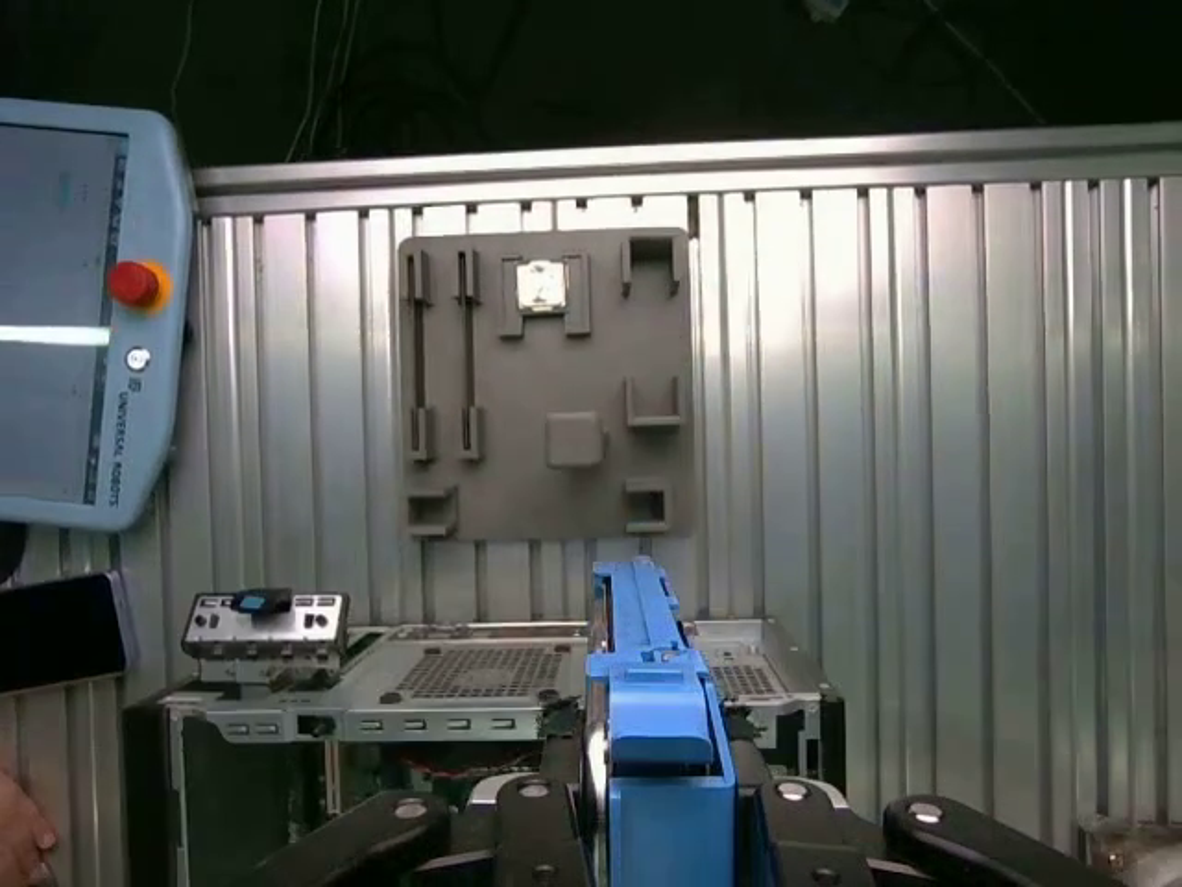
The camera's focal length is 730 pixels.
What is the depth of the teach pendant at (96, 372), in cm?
50.6
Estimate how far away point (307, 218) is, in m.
0.535
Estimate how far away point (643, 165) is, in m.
0.519
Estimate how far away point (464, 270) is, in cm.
50.1
